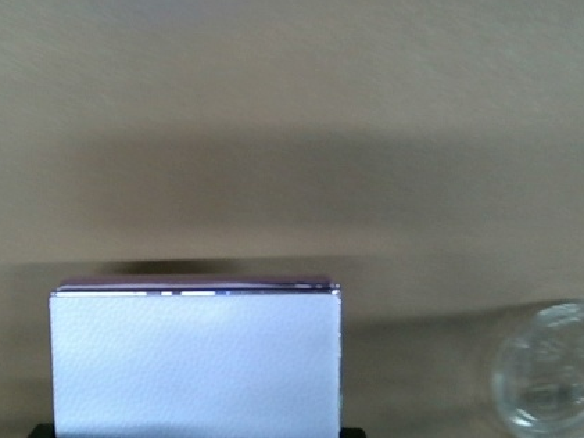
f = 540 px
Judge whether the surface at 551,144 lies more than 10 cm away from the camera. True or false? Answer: true
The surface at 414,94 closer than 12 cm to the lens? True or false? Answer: false
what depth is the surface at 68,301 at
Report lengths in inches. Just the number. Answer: 5.1
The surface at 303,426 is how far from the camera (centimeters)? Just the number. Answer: 13.7
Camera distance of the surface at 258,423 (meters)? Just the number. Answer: 0.136
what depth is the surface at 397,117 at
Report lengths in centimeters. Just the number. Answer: 18.2
